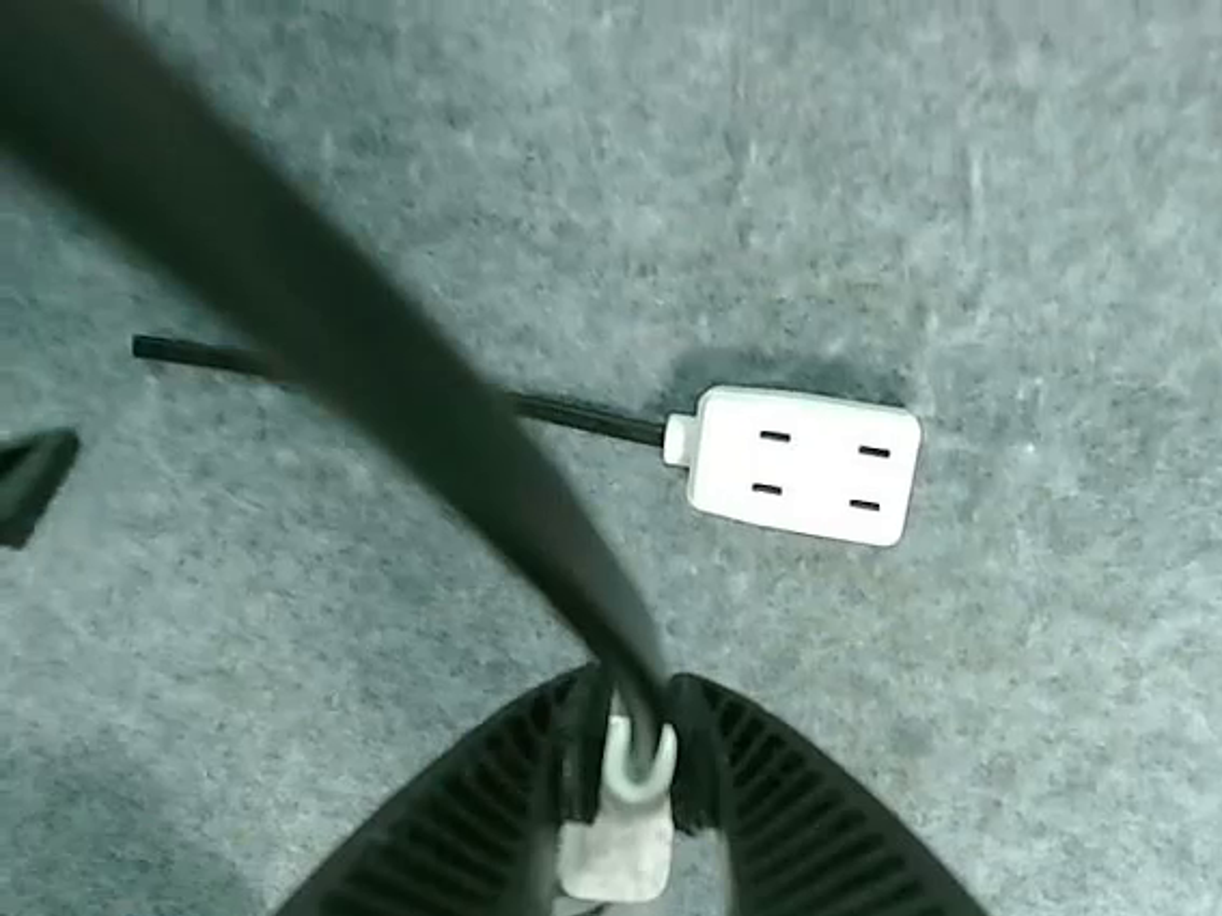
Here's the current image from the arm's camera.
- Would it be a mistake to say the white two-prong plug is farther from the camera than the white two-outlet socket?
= yes
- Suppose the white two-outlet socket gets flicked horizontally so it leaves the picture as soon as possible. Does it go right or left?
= right
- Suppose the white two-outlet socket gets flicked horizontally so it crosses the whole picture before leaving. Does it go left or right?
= left
